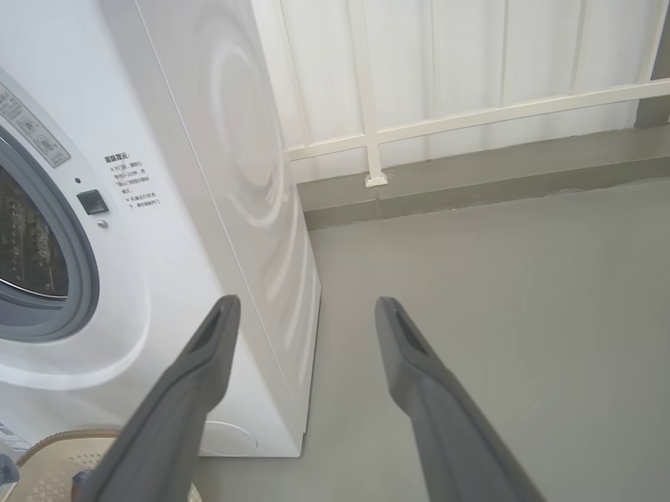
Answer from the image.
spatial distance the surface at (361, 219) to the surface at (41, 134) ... 88 cm
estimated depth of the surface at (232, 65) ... 40 cm
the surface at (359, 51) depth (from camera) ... 93 cm
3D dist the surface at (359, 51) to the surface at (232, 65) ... 65 cm
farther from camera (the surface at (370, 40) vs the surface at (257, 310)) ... the surface at (370, 40)
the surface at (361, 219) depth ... 107 cm
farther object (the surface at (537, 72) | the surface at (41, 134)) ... the surface at (537, 72)
